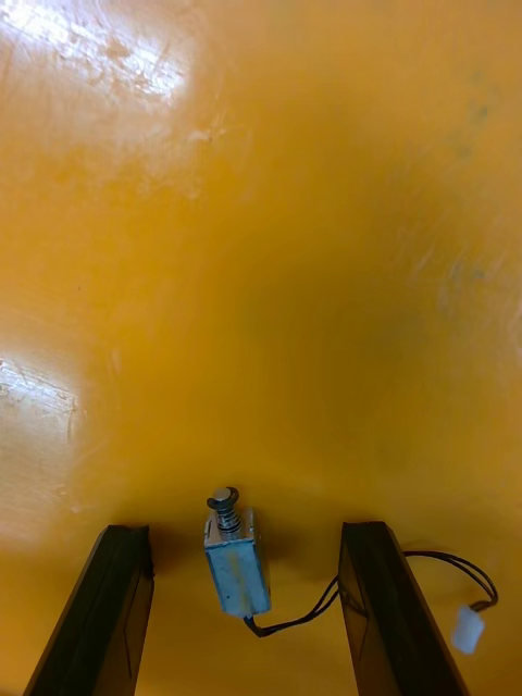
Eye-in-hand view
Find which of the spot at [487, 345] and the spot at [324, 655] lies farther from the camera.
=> The spot at [324, 655]
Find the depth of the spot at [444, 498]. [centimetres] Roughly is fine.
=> 9 cm
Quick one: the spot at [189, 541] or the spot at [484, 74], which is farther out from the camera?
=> The spot at [189, 541]
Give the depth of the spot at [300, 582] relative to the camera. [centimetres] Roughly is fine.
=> 10 cm
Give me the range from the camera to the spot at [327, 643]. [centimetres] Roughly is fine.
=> 11 cm
